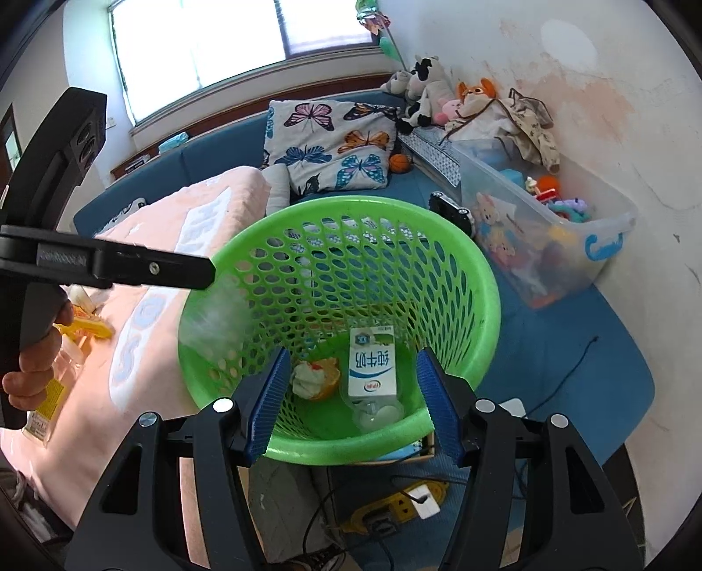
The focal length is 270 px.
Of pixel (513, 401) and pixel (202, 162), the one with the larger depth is pixel (202, 162).
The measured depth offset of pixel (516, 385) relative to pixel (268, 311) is 2.6 in.
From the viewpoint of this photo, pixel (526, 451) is 2.3 in away.
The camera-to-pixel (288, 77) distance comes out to 56.3 in.
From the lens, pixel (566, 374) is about 14.8 in away.
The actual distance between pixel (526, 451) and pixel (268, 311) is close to 12.3 in.
